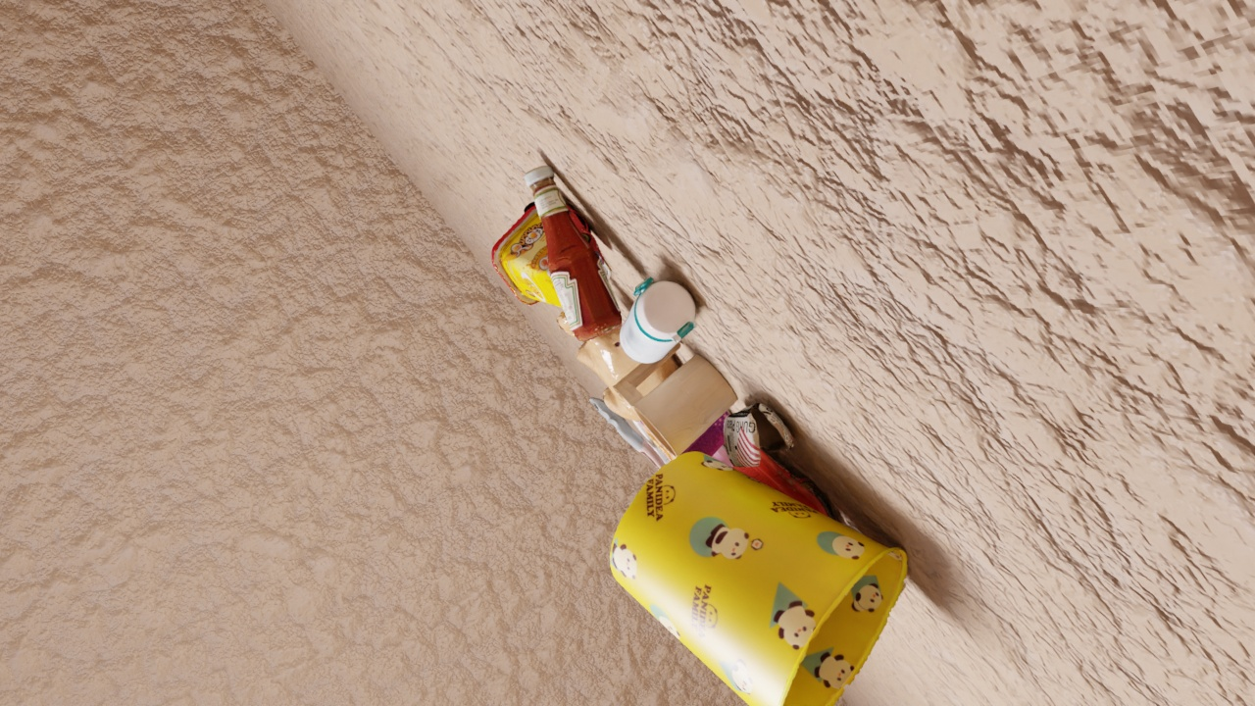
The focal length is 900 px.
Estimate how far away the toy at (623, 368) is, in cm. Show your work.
Edges: (610, 407), (675, 348)
Real size ≈ 12.3 cm
Size in pixels = √((675 − 610)² + (407 − 348)²) = 88 px
Depth = focal length × real size / size in pixels = 900 × 12.3 / 88 = 125.8 cm
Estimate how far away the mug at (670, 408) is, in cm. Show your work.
Edges: (634, 428), (708, 361)
Real size ≈ 12.4 cm
Size in pixels = √((708 − 634)² + (428 − 361)²) = 100 px
Depth = focal length × real size / size in pixels = 900 × 12.4 / 100 = 111.6 cm
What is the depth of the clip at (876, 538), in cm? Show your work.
Edges: (840, 515), (905, 582)
Real size ≈ 10.9 cm
Size in pixels = √((905 − 840)² + (582 − 515)²) = 93 px
Depth = focal length × real size / size in pixels = 900 × 10.9 / 93 = 105.5 cm
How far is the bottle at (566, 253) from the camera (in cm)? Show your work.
Edges: (532, 170), (600, 336)
Real size ≈ 20.8 cm
Size in pixels = √((600 − 532)² + (336 − 170)²) = 179 px
Depth = focal length × real size / size in pixels = 900 × 20.8 / 179 = 104.6 cm
